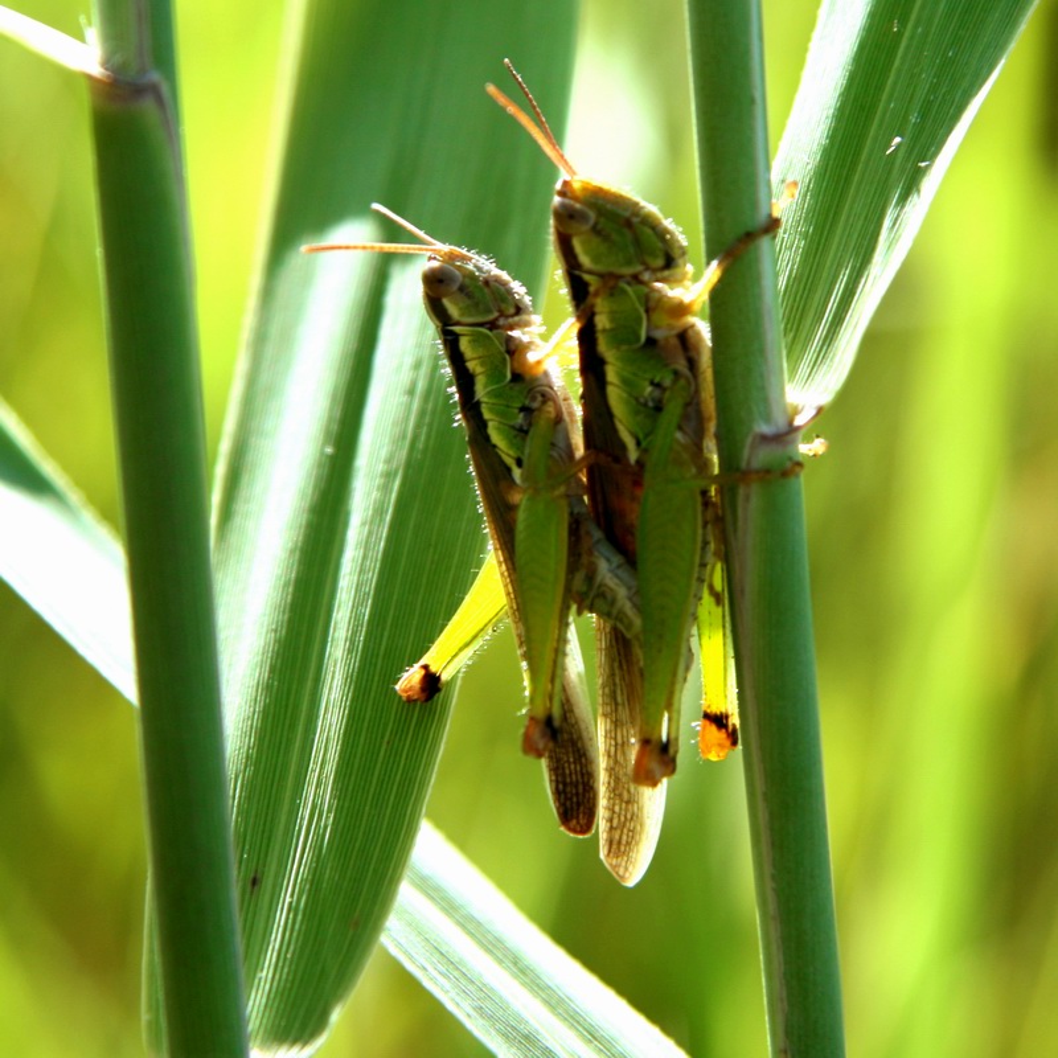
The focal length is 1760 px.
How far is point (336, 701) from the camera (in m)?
0.073
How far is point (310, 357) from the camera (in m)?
0.081
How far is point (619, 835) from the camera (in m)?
0.078
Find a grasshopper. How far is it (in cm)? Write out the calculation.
Position in the image: (646, 443)
Endpoints: (508, 62), (672, 771)
Apparent size = √((672 - 508)² + (771 - 62)²) = 728 px
Physical size ≈ 3.1 cm
Depth = focal length × physical size / apparent size = 1760 × 3.1 / 728 = 7.5 cm
